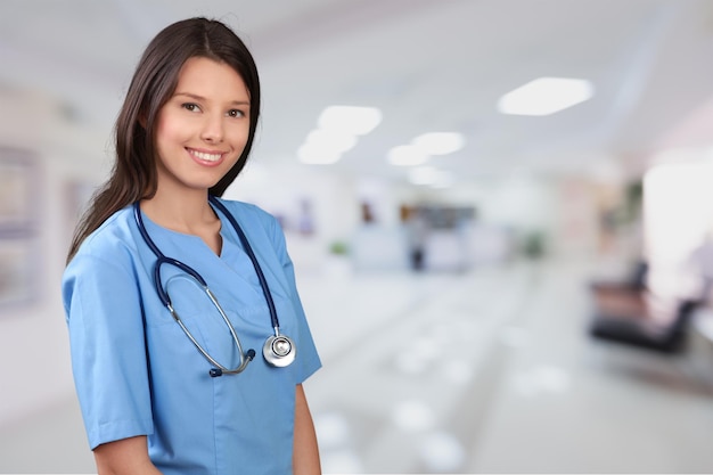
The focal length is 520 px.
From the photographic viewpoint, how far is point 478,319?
236 inches

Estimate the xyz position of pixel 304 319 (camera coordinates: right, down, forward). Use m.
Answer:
(-0.10, 0.15, 0.97)

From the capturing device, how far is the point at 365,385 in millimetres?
3713

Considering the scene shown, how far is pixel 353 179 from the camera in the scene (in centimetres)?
1138

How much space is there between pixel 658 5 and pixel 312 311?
201 inches

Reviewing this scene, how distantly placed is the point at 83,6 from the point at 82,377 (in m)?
2.53

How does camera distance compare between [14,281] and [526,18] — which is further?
[14,281]

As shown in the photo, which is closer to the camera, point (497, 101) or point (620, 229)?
point (497, 101)

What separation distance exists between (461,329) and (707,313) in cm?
226

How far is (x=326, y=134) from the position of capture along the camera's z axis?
6.23 metres

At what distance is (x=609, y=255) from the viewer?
12297 mm

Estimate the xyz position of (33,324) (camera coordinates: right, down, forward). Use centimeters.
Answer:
(-218, 58, 350)

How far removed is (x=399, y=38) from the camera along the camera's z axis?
274 centimetres

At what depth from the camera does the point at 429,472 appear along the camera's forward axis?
2420 mm

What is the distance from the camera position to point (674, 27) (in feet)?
9.20

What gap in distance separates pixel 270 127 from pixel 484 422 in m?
3.50

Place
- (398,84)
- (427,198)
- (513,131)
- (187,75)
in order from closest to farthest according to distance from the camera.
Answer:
(187,75) → (398,84) → (513,131) → (427,198)

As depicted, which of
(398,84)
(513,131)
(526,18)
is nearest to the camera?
(526,18)

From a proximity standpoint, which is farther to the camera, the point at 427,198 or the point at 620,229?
the point at 427,198

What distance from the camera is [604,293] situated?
539 cm

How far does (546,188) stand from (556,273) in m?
4.33

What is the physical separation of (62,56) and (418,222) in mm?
10655

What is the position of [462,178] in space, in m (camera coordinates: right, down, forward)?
(2.88, -1.60, 14.02)
